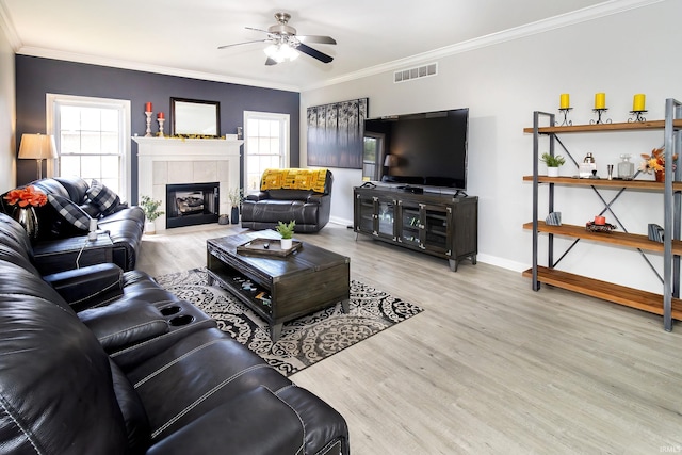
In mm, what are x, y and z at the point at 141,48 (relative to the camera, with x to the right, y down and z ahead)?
(-2679, -2400, 5141)

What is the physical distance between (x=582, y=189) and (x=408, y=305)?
211 cm

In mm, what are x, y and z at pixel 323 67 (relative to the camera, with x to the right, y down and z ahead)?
(-274, -2490, 5973)

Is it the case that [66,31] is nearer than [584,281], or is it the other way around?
[584,281]

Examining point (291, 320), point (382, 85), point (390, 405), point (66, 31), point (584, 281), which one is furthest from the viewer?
point (382, 85)

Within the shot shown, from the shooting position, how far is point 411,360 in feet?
8.21

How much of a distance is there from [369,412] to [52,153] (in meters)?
5.43

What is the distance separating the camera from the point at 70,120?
226 inches

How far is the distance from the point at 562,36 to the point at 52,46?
6.23 m

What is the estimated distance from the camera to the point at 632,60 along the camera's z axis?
3377 millimetres

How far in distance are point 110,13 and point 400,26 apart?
2.97 meters

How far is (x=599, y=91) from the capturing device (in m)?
3.59

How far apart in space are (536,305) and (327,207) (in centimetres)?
377

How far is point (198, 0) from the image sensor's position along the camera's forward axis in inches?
138

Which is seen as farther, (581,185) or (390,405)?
(581,185)

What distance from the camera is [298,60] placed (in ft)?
18.4

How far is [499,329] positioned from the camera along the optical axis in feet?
9.61

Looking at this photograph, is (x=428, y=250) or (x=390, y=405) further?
(x=428, y=250)

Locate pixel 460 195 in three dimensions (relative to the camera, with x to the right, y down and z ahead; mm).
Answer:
(1451, -387, 4641)

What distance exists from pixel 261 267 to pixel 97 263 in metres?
1.46

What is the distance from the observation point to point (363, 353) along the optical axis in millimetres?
2605

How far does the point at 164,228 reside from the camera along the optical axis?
6.42m

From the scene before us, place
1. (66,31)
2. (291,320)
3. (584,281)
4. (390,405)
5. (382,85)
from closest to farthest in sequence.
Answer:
(390,405) < (291,320) < (584,281) < (66,31) < (382,85)
